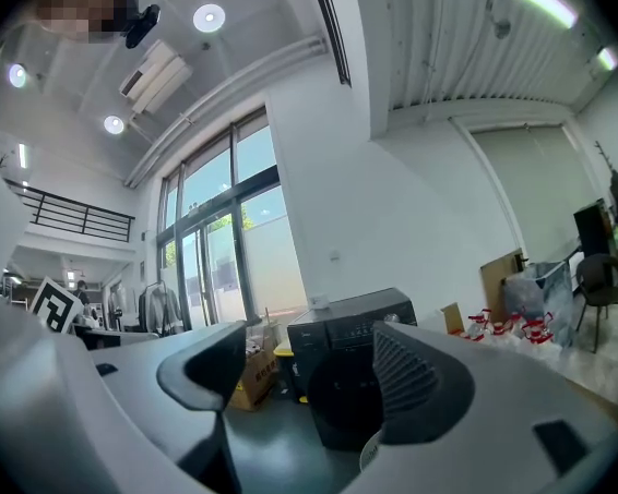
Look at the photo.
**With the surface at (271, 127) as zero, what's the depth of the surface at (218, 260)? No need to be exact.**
About 0.4 meters

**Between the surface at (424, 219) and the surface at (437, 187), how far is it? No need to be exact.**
About 0.4 meters

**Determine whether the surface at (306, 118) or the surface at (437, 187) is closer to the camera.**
The surface at (437, 187)

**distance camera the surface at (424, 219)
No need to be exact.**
About 1.4 meters

